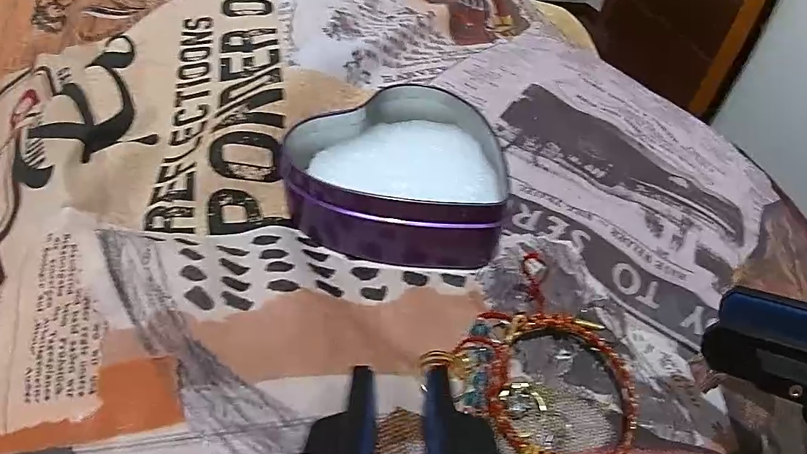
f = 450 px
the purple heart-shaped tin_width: 9.4 centimetres
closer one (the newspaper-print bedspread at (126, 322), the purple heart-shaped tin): the newspaper-print bedspread
